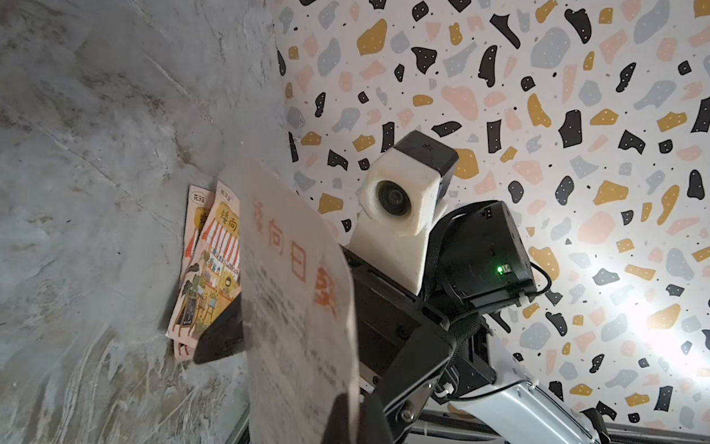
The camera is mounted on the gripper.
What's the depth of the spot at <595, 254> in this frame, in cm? 67.6
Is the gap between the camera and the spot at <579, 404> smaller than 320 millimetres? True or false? False.
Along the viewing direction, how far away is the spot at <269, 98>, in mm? 590
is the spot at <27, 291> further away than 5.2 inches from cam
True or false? True.
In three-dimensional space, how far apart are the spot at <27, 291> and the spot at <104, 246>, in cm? 6.1
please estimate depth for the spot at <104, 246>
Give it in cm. 31.1
